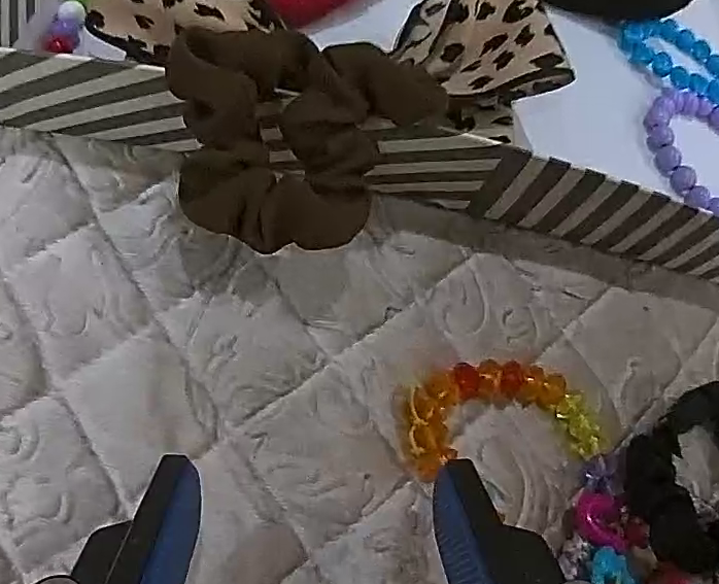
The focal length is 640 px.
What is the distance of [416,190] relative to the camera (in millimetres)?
178

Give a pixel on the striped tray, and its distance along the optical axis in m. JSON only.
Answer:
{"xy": [580, 214], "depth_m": 0.175}

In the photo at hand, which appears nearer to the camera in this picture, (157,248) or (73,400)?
(73,400)

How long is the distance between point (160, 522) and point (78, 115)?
4.77 inches

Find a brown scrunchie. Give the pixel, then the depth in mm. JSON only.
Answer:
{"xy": [292, 137], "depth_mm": 139}

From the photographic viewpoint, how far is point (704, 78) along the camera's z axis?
229 millimetres

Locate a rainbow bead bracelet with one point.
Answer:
(497, 391)

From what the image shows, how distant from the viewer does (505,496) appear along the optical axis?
0.15 meters

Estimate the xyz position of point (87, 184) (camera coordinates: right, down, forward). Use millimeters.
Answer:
(-77, -31, 168)

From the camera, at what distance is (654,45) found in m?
0.25

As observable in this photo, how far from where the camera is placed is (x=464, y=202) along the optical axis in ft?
0.59

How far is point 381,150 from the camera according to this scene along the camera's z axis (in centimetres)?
16.1

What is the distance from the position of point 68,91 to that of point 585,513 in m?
0.17

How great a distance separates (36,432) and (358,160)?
10.0 cm

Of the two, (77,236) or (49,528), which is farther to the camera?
(77,236)

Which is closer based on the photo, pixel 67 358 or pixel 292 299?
pixel 67 358

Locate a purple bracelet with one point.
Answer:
(714, 158)

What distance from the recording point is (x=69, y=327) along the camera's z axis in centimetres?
15.0

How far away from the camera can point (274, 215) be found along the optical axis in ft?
0.46

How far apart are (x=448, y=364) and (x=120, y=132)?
11.2 cm

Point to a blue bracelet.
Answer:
[683, 65]

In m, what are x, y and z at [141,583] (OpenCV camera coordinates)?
(-0.029, 0.040, 0.077)
